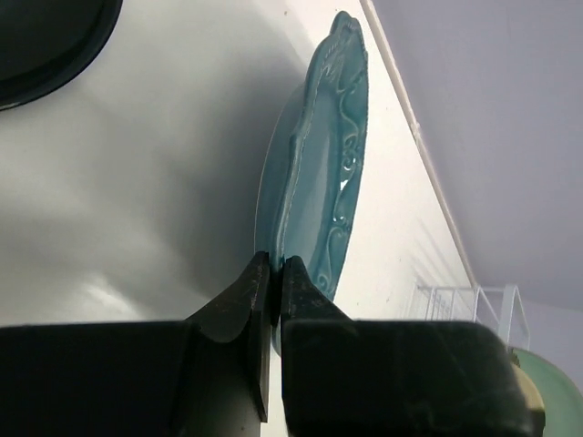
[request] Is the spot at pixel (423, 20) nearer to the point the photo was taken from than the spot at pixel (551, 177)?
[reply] yes
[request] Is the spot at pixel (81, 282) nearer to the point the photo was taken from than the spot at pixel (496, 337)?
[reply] no
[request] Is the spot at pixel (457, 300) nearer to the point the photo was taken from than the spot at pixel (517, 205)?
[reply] no
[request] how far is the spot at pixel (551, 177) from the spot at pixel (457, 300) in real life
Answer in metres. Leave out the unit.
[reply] 0.267
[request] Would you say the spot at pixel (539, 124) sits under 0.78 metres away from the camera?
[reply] yes
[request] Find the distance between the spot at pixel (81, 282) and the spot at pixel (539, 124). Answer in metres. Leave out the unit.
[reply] 0.480
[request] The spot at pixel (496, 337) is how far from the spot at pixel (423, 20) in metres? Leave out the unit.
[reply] 0.412
